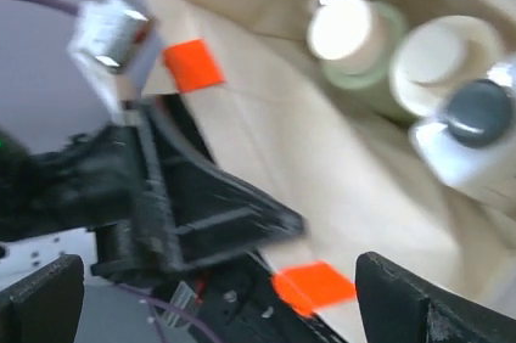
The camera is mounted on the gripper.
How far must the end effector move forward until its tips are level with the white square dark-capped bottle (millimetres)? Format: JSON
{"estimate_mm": 106}
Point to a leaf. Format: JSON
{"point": null}
